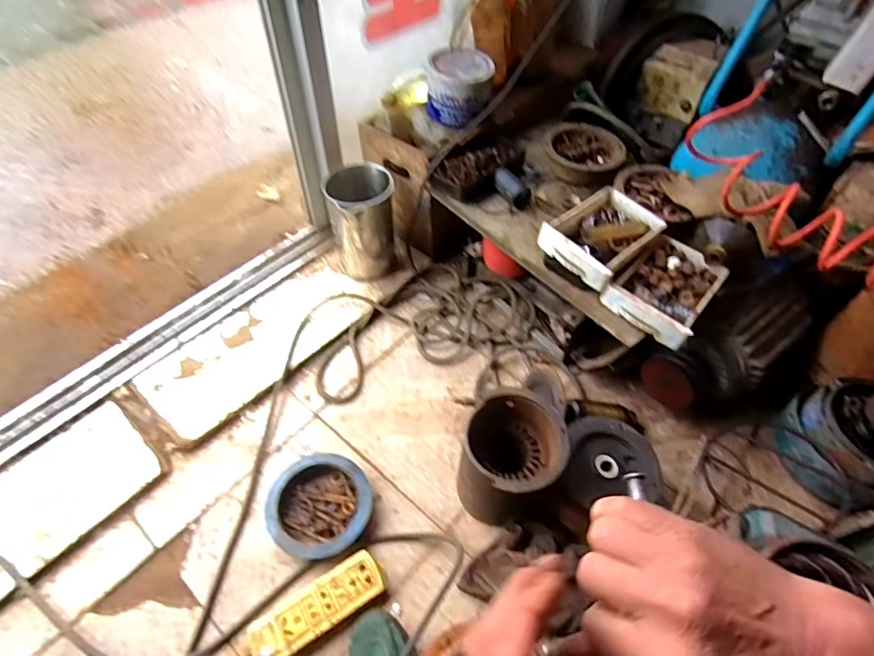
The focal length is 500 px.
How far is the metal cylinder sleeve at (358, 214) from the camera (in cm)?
102.8
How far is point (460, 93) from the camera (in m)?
0.893
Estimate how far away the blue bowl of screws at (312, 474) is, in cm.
76.5
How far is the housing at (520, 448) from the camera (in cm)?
74.1
